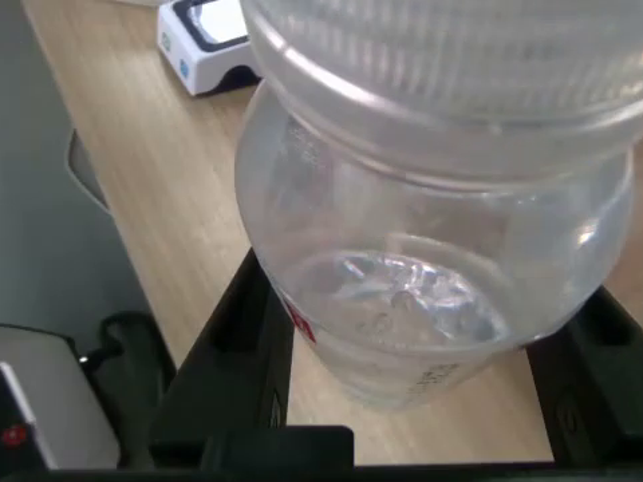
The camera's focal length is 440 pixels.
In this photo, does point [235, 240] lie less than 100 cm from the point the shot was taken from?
Yes.
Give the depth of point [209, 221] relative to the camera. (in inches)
That's 17.6 in.
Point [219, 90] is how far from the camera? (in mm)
Looks like 526 mm.
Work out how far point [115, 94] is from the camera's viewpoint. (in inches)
Approximately 19.5 in.
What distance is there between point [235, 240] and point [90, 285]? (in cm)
About 81.9 cm, straight-line.
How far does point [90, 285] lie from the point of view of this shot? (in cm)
Estimated at 110.6 cm.
